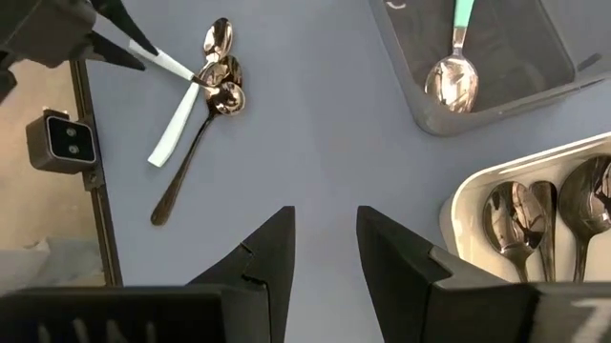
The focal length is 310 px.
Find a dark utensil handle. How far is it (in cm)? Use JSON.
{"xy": [162, 211], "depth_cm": 29.5}
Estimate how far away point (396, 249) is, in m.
0.076
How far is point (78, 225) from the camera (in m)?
0.313
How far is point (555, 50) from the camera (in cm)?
24.1
